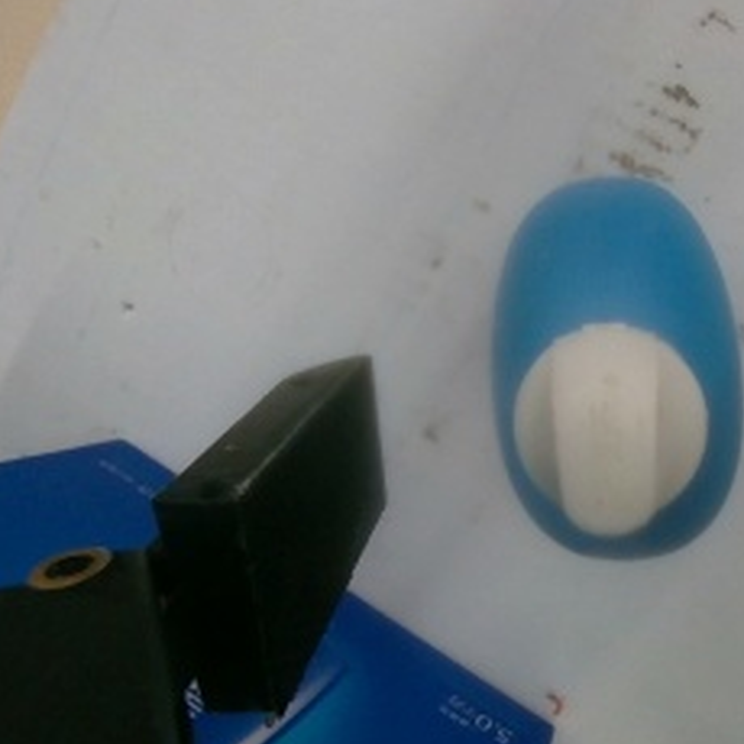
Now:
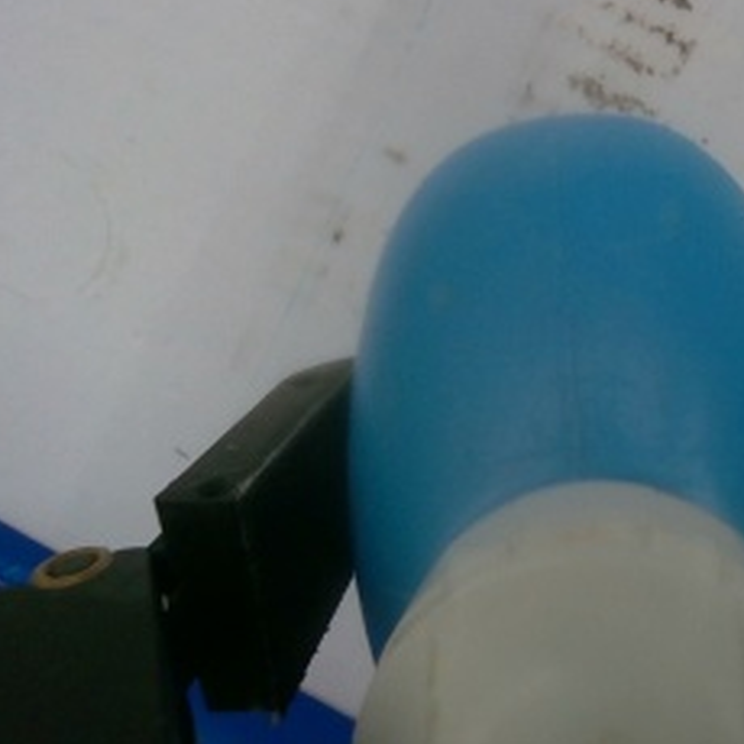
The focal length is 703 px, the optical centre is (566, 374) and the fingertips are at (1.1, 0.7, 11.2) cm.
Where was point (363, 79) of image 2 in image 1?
[461, 151]
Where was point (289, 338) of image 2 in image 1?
[397, 335]
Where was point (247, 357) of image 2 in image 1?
[366, 348]
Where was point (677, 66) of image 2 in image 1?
[688, 146]
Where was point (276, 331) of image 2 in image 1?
[388, 330]
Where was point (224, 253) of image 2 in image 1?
[353, 273]
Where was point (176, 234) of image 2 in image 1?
[319, 258]
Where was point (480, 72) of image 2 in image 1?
[545, 148]
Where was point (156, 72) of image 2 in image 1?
[315, 144]
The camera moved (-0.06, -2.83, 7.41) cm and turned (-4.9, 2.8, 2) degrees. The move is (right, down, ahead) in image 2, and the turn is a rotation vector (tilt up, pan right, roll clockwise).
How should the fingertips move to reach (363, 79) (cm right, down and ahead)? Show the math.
In image 1: (461, 151)
Lens distortion: small
Corrected for the turn = (461, 151) rotated by (4.9, -2.8, -2) degrees = (413, 85)
Parallax in x = 413 - 363 = 50 px
Pixels from centre = 413 - 566 = -153 px
Depth = (focal length * move right - pixels from centre * move ahead) / parallax = (703 * (-0.06) - (-153) * 7.41) / 50 = (-42.18 - (-1133.73)) / 50 = 1091.55 / 50 = 21.8 cm
Right of the camera = (x - centre x) * depth / focal length = (363 - 566) * 21.8 / 703 = -6.3 cm
Down from the camera = (y - centre y) * depth / focal length = (79 - 374) * 21.8 / 703 = -9.1 cm
From the fingertips = (right, down, depth) - fingertips = (-6.3, -9.1, 21.8) - (1.1, 0.7, 11.2) = (-7.4, -9.8, 10.6) cm
Between the fingers? no
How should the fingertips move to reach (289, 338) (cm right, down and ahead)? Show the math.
In image 1: (397, 335)
Lens distortion: small
Corrected for the turn = (397, 335) rotated by (4.9, -2.8, -2) degrees = (356, 280)
Parallax in x = 356 - 289 = 67 px
Pixels from centre = 356 - 566 = -210 px
Depth = (focal length * move right - pixels from centre * move ahead) / parallax = (703 * (-0.06) - (-210) * 7.41) / 67 = (-42.18 - (-1556.1)) / 67 = 1513.92 / 67 = 22.6 cm
Right of the camera = (x - centre x) * depth / focal length = (289 - 566) * 22.6 / 703 = -8.9 cm
Down from the camera = (y - centre y) * depth / focal length = (338 - 374) * 22.6 / 703 = -1.2 cm
From the fingertips = (right, down, depth) - fingertips = (-8.9, -1.2, 22.6) - (1.1, 0.7, 11.2) = (-10.0, -1.9, 11.4) cm
Between the fingers? no
